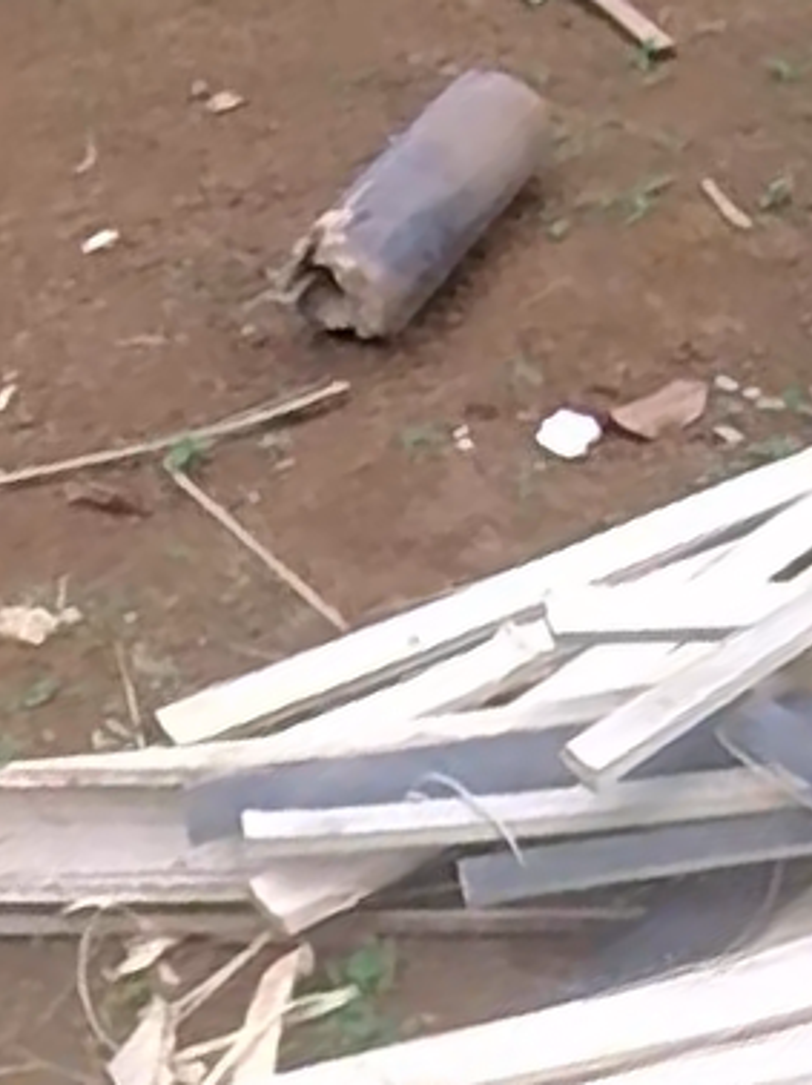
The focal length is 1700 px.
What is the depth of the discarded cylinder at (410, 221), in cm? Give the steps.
Opposite edges: (525, 82), (310, 325)
Real size ~ 27.0 cm
Apparent size = sqrt((525 - 310)**2 + (325 - 82)**2) = 324 px
Distance = focal length * real size / apparent size = 1700 * 27.0 / 324 = 141.7 cm
